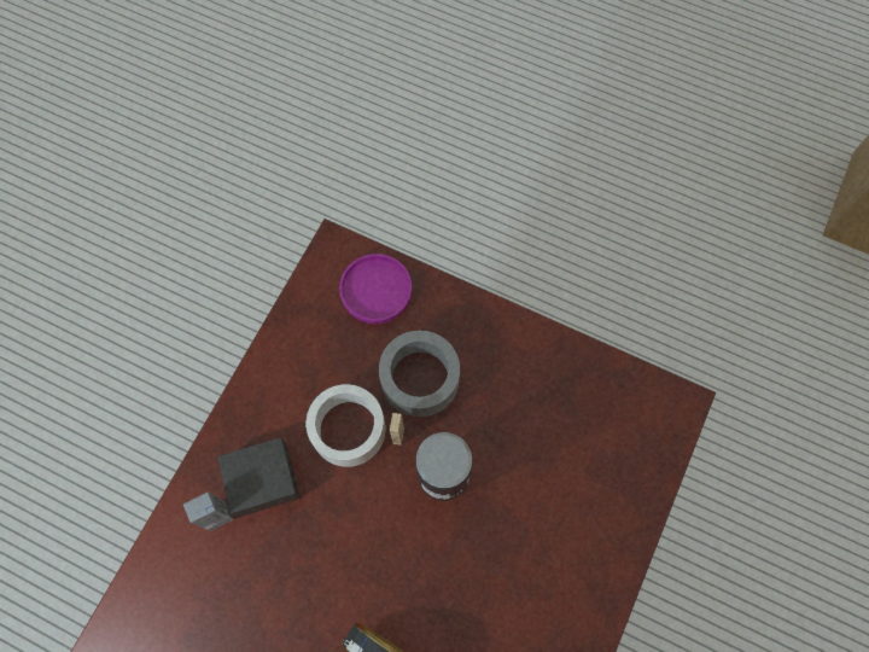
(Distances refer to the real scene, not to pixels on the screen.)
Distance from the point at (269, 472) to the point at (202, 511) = 100 mm
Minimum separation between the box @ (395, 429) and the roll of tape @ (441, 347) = 19 mm
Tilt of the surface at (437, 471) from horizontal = 0°
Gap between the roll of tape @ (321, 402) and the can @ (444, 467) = 59 mm
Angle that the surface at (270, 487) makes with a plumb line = 90°
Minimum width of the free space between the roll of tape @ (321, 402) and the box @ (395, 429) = 13 mm
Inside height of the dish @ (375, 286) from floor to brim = 12 mm
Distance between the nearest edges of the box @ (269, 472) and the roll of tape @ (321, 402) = 34 mm
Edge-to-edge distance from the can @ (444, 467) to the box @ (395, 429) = 36 mm
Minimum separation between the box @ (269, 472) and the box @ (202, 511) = 6 mm
